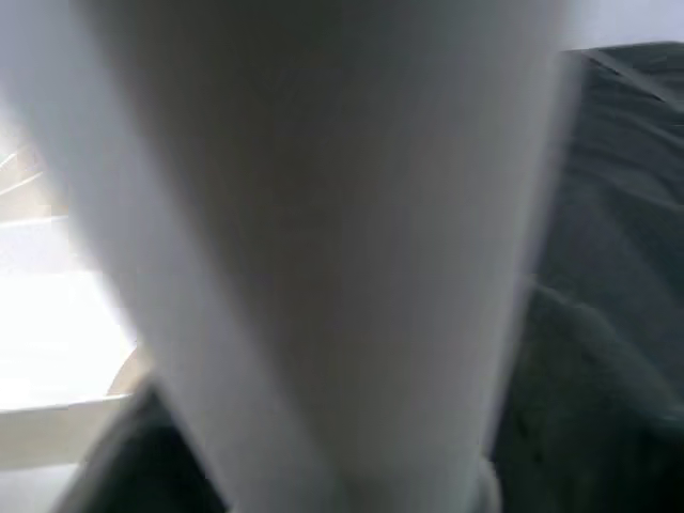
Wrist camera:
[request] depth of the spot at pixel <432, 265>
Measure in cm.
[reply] 6.8 centimetres.
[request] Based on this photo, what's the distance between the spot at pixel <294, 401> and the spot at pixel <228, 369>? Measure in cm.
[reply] 1.3 centimetres.
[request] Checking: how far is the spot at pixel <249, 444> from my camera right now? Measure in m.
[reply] 0.084 metres.
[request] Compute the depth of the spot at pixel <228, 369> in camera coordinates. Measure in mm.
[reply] 77 millimetres.
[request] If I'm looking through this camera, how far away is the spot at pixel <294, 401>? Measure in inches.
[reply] 3.1 inches.
